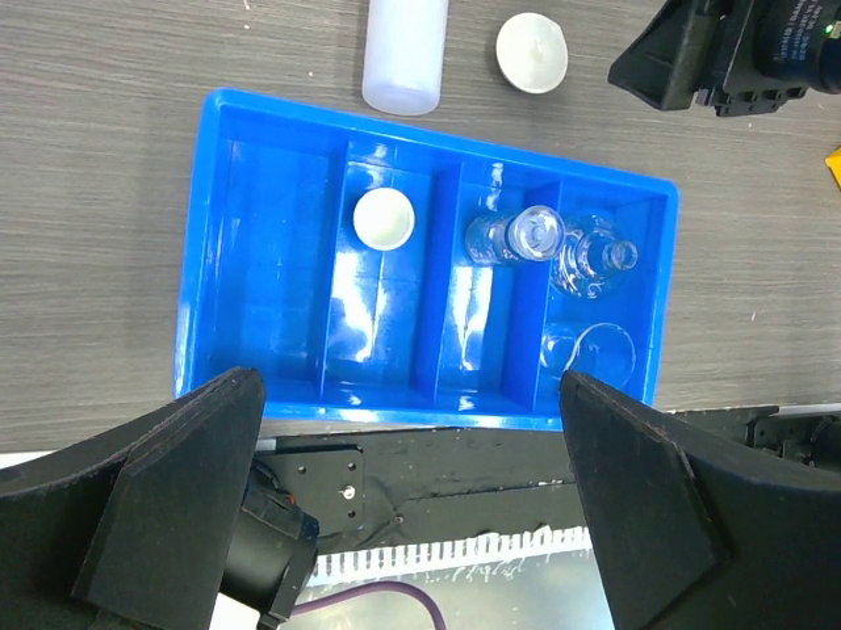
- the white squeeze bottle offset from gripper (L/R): 0.4 cm left
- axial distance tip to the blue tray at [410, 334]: 18.4 cm
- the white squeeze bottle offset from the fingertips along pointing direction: 31.0 cm
